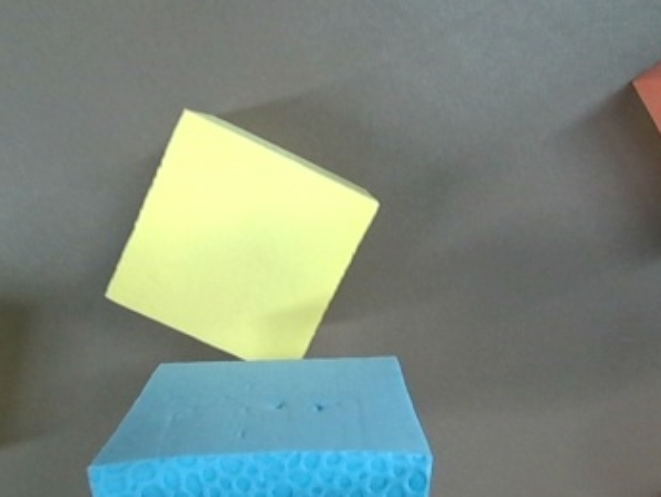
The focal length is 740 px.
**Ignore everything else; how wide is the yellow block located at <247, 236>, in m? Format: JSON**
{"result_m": 0.061}

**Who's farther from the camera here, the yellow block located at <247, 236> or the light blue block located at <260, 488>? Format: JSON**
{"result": "yellow block"}

